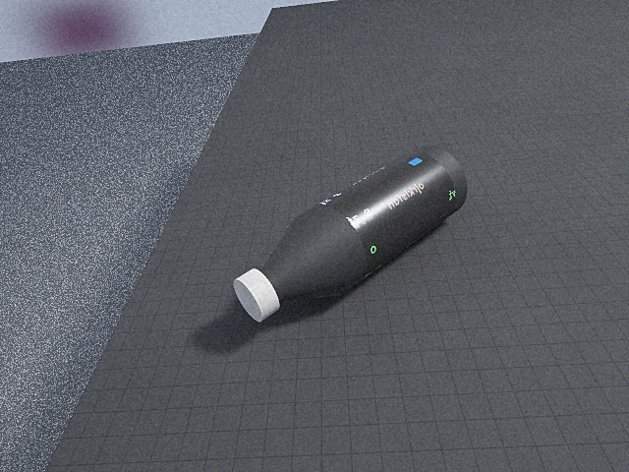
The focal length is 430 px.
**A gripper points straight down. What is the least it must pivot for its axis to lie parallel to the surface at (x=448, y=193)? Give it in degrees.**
19

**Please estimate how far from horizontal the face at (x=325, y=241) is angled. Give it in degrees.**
41

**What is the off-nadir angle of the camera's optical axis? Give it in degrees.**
53

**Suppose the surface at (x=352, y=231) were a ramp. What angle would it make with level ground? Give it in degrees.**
42

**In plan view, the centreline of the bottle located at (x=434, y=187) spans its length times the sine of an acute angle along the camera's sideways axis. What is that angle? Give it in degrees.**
54

